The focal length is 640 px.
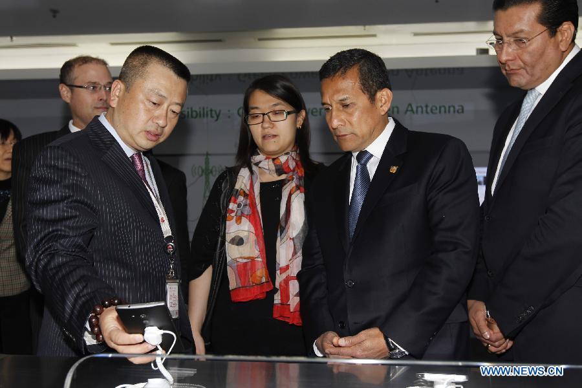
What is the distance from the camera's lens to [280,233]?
3.19 metres

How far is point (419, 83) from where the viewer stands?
5.55 metres

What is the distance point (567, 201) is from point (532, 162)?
22 centimetres

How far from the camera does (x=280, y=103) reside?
3.28 metres

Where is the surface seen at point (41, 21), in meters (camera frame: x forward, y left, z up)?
(4.89, 1.92, 1.32)

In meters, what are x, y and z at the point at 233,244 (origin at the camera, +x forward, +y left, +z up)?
(3.21, 0.29, -0.26)

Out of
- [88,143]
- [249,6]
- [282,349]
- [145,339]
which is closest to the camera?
[145,339]

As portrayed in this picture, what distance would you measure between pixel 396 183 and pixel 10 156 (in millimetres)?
3228

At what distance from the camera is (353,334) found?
2338 millimetres

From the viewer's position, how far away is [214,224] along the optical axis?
3336 mm

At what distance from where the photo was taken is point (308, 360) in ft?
5.08

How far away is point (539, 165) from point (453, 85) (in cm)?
334

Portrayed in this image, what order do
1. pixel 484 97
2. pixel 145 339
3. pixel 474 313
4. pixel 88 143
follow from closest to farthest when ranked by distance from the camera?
pixel 145 339 < pixel 88 143 < pixel 474 313 < pixel 484 97

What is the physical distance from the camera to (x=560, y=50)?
8.19 ft

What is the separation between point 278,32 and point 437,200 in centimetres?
333

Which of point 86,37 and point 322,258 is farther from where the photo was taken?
point 86,37

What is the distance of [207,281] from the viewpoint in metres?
3.33

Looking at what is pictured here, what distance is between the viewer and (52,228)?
6.28 feet

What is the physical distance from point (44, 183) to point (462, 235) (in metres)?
1.43

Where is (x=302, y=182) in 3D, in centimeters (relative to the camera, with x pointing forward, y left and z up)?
(327, -6, 6)

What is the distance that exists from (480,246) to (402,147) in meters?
0.53

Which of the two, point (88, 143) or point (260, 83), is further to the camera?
point (260, 83)

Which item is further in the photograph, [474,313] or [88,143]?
[474,313]
